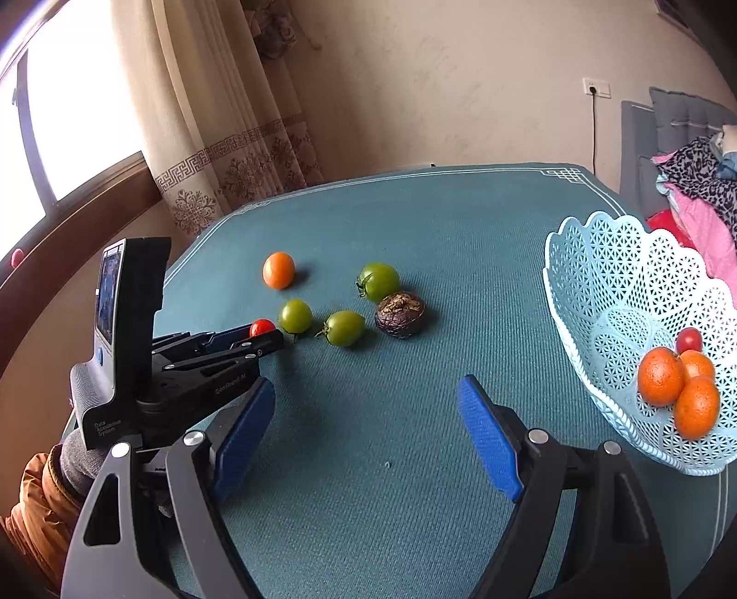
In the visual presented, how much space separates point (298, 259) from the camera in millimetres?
346

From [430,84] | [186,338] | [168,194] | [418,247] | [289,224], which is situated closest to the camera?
[186,338]

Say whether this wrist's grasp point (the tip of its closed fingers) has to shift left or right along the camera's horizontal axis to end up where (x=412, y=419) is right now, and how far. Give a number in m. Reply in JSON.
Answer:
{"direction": "right", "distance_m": 0.028}

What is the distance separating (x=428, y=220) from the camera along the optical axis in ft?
1.112

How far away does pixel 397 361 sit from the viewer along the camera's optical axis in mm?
203

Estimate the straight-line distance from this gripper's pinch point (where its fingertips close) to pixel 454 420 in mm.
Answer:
71

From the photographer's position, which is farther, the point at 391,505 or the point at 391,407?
the point at 391,407

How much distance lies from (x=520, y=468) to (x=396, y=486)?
3.85 inches

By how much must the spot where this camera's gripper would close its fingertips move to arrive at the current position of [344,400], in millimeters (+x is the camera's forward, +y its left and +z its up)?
(61, 16, -31)

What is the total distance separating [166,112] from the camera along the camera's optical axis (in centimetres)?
45.0

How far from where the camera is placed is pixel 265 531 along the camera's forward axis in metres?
0.128

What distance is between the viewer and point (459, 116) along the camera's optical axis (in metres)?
1.089

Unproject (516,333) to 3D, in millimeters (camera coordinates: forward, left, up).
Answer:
(189, -112, -22)

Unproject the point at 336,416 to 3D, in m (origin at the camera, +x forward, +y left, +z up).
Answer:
(0.183, 0.020, -0.077)

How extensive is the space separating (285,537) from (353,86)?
1528 millimetres

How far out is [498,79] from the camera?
899 millimetres

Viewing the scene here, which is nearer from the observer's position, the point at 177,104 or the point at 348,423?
the point at 348,423

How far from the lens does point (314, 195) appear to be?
51.9 cm

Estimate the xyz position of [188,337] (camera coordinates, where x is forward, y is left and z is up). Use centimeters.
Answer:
(20.9, 15.3, -2.8)

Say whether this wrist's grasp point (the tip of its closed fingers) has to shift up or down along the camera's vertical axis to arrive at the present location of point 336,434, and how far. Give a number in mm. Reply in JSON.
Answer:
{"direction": "down", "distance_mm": 49}

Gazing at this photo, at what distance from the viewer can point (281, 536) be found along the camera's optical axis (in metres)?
0.125

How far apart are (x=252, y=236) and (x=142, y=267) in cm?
35.9

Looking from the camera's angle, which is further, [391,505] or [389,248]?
[389,248]

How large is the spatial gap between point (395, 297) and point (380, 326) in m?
0.025

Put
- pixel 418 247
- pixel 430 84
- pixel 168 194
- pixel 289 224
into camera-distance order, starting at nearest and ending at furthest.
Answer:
pixel 418 247
pixel 289 224
pixel 168 194
pixel 430 84

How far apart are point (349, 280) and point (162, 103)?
70.0 centimetres

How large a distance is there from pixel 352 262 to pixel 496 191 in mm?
244
